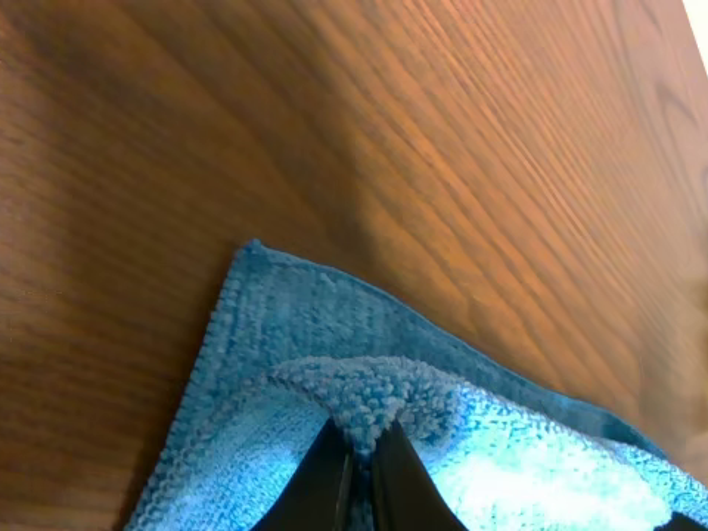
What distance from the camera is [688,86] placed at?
410 mm

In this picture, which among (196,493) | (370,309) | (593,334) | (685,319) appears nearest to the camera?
(196,493)

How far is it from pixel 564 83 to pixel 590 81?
0.112 ft

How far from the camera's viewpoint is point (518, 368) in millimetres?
230

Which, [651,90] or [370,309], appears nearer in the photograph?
[370,309]

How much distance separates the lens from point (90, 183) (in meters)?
0.11

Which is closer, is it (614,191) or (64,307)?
(64,307)

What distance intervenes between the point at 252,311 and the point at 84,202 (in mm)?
48

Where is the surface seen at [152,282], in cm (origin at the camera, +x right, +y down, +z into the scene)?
(-4.8, 0.4, 11.6)

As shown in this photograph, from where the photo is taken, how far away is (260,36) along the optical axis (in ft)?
0.44

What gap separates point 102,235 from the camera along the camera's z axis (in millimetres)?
108

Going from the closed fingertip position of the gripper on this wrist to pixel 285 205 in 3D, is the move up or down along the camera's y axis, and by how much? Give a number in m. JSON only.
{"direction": "up", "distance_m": 0.051}

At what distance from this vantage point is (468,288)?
20.1cm

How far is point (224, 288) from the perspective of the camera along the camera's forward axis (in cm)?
12.6

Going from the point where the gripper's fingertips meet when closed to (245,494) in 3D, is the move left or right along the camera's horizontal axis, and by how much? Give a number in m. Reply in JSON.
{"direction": "left", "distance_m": 0.028}

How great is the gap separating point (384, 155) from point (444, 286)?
0.191 ft

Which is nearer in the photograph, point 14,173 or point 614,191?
point 14,173

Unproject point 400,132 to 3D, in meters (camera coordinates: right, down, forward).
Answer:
(0.017, -0.048, 0.171)

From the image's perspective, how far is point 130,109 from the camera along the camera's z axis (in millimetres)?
111

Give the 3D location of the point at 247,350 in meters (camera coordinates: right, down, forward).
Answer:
(-0.029, 0.023, 0.128)

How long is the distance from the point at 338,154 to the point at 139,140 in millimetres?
61

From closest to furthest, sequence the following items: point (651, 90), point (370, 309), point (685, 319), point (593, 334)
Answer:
point (370, 309) < point (593, 334) < point (651, 90) < point (685, 319)

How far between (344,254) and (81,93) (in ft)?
0.27

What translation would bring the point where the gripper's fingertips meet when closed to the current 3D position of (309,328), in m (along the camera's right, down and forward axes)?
(-0.013, -0.016, 0.046)

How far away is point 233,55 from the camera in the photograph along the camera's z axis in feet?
0.42

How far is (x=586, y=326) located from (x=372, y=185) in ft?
0.61

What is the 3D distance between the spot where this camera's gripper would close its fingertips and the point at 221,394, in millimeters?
44
